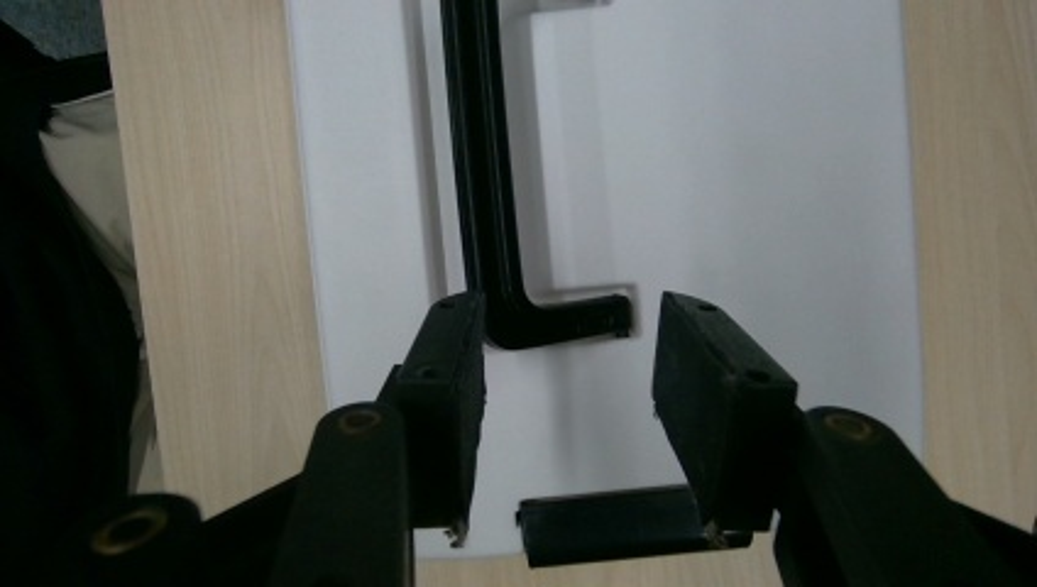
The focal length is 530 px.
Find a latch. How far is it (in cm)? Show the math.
Location: (605, 519)
Edges: (629, 489), (636, 557)
Span in the image = sqrt((636 - 629)**2 + (557 - 489)**2) = 68 px
True span ~ 2.1 cm
Depth = focal length * true span / span in the image = 530 * 2.1 / 68 = 16.4 cm
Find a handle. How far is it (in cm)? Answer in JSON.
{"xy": [539, 321], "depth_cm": 14.6}
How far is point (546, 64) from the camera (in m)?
0.150
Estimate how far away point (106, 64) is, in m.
0.446
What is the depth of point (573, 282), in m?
0.153
